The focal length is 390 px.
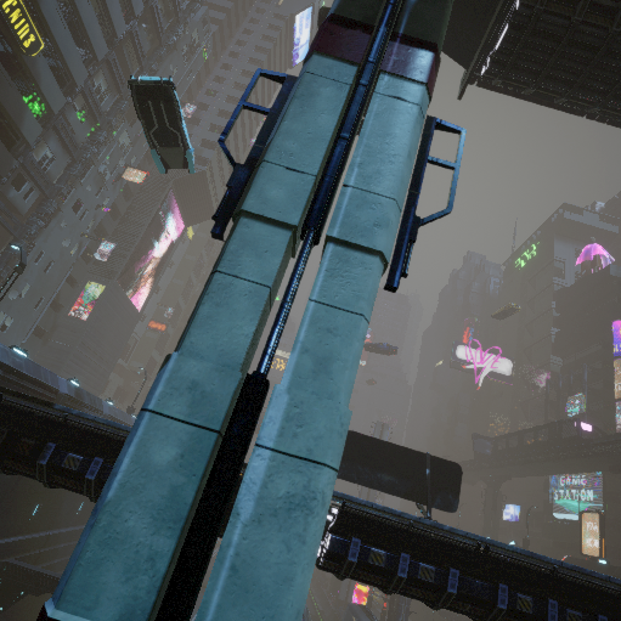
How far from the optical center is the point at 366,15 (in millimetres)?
7184

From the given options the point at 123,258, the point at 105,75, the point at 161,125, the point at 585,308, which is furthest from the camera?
the point at 585,308

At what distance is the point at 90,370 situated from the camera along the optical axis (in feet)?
141

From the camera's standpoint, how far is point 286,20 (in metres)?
65.7

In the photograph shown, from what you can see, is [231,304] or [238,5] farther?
[238,5]

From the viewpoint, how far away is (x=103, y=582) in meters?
3.25

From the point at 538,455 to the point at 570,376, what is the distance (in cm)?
1841

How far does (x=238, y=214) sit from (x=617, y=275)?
227ft

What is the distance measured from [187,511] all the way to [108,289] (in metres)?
43.7

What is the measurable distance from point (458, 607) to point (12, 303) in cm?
3677

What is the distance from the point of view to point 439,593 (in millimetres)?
9885

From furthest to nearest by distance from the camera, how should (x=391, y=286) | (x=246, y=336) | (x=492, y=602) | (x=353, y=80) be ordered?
(x=492, y=602), (x=353, y=80), (x=391, y=286), (x=246, y=336)

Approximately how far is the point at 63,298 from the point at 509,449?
5539 cm

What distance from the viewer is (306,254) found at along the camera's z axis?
16.3 ft

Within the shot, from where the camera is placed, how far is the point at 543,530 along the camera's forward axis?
172ft

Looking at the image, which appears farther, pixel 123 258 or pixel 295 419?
pixel 123 258

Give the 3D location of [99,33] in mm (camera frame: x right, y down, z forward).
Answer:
(-15257, -19946, 29439)

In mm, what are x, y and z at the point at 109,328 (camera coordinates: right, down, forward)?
(-22802, 2157, 44570)

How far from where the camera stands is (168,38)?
1579 inches

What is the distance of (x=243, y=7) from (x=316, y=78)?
7302 centimetres

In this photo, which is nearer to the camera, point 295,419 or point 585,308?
point 295,419

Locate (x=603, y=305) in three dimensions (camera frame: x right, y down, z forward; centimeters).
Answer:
(4247, -62, 5584)

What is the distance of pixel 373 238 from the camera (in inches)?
200
